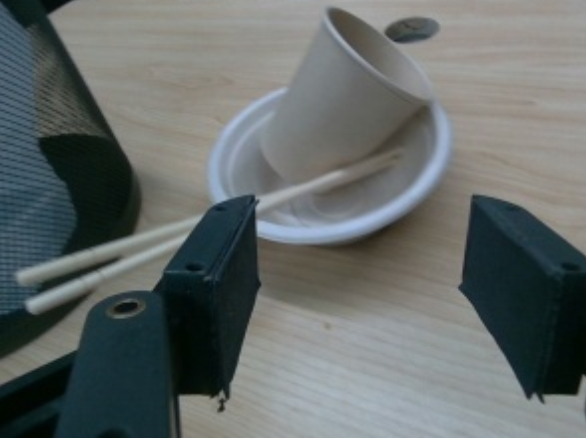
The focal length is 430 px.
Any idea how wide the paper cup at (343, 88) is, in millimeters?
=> About 60 millimeters across.
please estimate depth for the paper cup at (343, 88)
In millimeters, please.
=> That's 214 millimeters.
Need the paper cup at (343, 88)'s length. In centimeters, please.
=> Maybe 8.7 centimeters.
